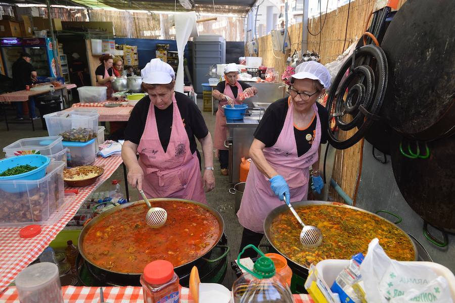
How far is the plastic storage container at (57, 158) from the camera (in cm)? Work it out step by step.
Opposite edges: (48, 156), (67, 156)
Actual size ~ 17.4 cm
Apparent size = 67 - 48 = 19 px
Focal length ~ 280 px
Depth = focal length * actual size / apparent size = 280 * 17.4 / 19 = 256.4 cm
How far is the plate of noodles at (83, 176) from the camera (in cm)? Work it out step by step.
Opposite edges: (63, 177), (104, 171)
Actual size ~ 37.5 cm
Apparent size = sqrt((104 - 63)**2 + (177 - 171)**2) = 41 px
Depth = focal length * actual size / apparent size = 280 * 37.5 / 41 = 256.1 cm
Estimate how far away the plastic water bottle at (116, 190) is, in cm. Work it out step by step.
Opposite edges: (116, 179), (117, 199)
Actual size ~ 27.0 cm
Apparent size = sqrt((117 - 116)**2 + (199 - 179)**2) = 20 px
Depth = focal length * actual size / apparent size = 280 * 27.0 / 20 = 378.0 cm
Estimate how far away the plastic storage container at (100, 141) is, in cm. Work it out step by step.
Opposite edges: (100, 125), (97, 153)
Actual size ~ 35.2 cm
Apparent size = sqrt((100 - 97)**2 + (153 - 125)**2) = 28 px
Depth = focal length * actual size / apparent size = 280 * 35.2 / 28 = 352.0 cm
